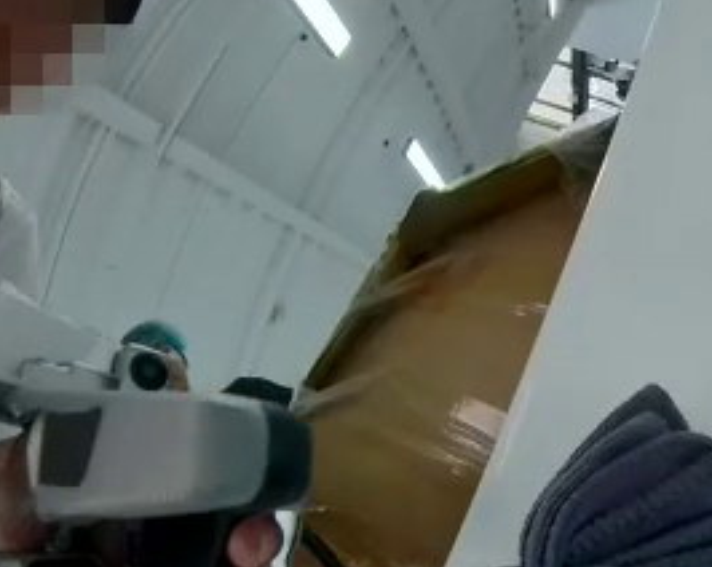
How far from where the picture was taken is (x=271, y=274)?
3.53 m

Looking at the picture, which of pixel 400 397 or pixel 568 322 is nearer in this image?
pixel 568 322

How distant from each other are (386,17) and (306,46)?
843mm

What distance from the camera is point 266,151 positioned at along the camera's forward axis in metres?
3.07

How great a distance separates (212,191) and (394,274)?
9.213 ft

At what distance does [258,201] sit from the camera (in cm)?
302.4

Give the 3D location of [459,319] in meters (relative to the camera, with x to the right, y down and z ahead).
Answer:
(0.063, 0.022, 0.252)

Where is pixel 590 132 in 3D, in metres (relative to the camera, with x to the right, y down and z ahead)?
(0.142, -0.108, 0.235)

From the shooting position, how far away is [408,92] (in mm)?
3908

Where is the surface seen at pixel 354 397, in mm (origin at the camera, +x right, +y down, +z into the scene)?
(-3, 71, 263)

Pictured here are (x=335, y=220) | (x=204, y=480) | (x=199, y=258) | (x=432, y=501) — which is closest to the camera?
(x=204, y=480)

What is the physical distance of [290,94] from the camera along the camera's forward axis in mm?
3010

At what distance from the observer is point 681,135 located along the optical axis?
0.16m

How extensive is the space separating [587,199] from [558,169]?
0.094 ft

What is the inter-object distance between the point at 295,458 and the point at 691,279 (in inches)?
6.61

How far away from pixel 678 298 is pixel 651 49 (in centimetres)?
16.6

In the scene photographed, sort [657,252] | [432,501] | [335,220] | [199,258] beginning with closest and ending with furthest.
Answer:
[657,252]
[432,501]
[199,258]
[335,220]

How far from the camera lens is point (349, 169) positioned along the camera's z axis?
378.8cm

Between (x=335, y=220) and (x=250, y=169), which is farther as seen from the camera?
(x=335, y=220)

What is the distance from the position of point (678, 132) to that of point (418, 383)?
207 millimetres

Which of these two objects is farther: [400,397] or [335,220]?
[335,220]

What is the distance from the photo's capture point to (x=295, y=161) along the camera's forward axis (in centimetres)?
330.5

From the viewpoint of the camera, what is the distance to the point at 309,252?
377.5cm
